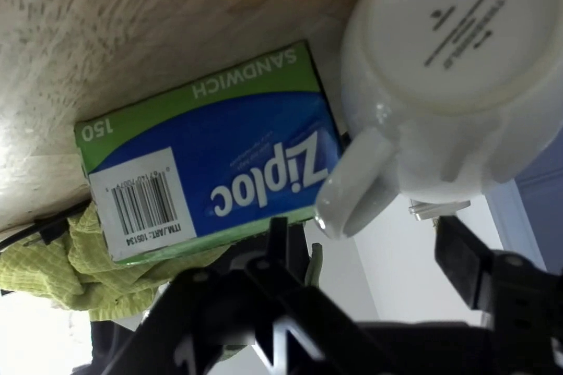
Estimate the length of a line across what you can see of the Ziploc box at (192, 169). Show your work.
Real span ≈ 12.3 cm
Edges: (96, 204), (333, 120)
Span in pixels = √((333 - 96)² + (204 - 120)²) = 251 px
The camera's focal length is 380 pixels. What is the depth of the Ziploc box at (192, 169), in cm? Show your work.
Distance from the camera = focal length · real span / span in pixels = 380 · 12.3 / 251 = 18.6 cm
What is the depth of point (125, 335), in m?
0.507
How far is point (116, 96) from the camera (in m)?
0.182
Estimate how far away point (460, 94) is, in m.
0.127
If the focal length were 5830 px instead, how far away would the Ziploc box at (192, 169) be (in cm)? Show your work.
Distance from the camera = focal length · real span / span in pixels = 5830 · 12.3 / 251 = 285.7 cm
